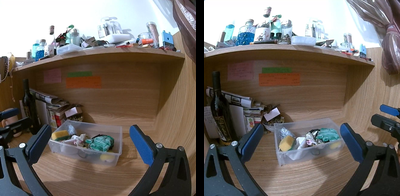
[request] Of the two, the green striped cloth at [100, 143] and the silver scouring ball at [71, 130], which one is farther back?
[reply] the silver scouring ball
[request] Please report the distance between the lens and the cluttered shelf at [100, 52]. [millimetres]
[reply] 241 mm
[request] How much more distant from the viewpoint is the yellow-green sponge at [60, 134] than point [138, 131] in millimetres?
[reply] 201 mm
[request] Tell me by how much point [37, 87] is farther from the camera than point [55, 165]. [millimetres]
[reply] 335 mm
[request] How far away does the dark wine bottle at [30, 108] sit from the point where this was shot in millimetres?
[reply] 361 mm
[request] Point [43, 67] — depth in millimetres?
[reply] 386 mm
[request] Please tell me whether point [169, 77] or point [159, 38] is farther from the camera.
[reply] point [169, 77]
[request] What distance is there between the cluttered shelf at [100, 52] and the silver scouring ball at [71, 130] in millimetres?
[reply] 327 mm
